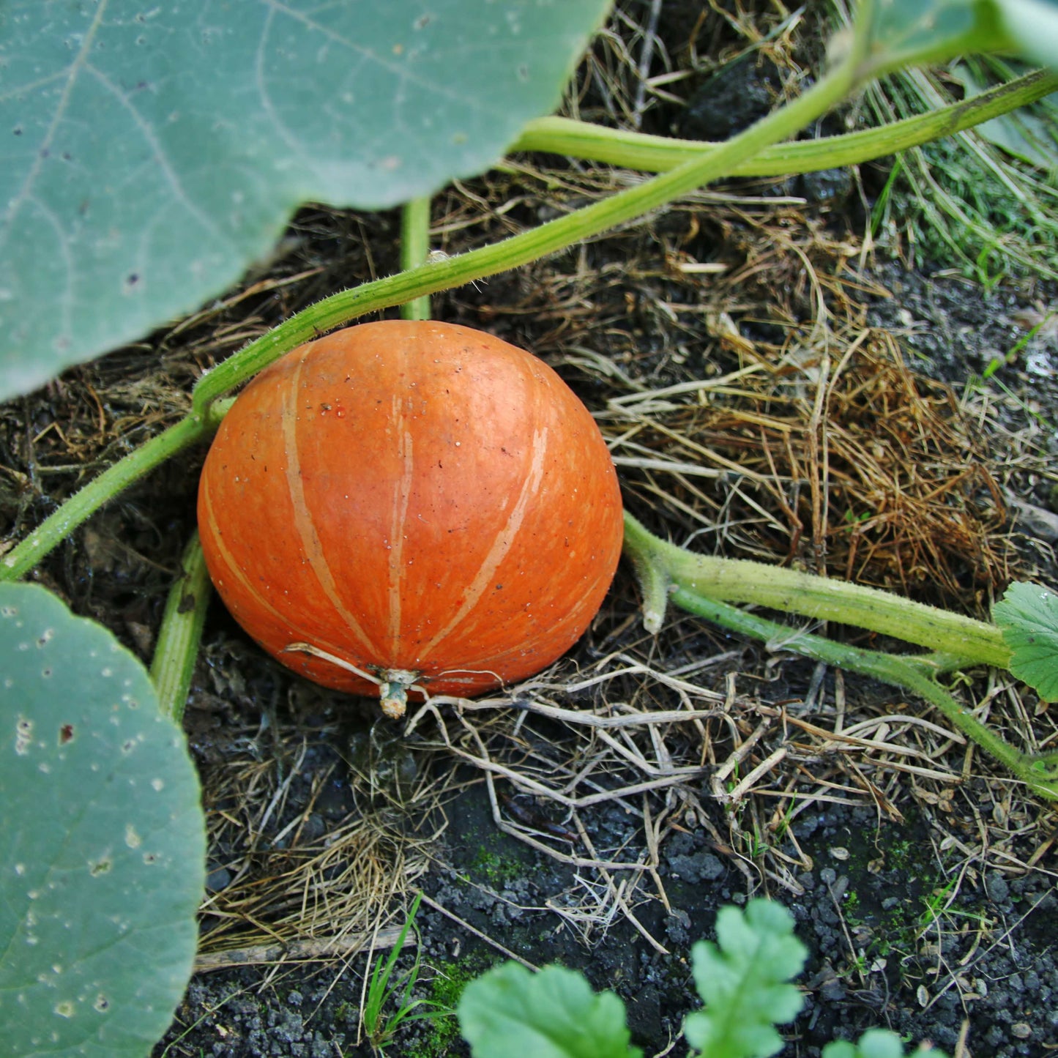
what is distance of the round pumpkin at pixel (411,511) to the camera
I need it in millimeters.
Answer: 622 millimeters
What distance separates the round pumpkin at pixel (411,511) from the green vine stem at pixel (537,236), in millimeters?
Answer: 125 millimeters
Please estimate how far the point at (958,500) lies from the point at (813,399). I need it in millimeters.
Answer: 97 millimeters
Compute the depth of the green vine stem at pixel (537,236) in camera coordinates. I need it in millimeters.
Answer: 597 millimeters
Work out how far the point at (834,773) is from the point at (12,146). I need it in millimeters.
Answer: 446 millimeters
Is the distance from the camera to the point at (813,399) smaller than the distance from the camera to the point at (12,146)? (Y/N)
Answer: N
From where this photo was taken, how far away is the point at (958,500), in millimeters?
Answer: 781 millimeters
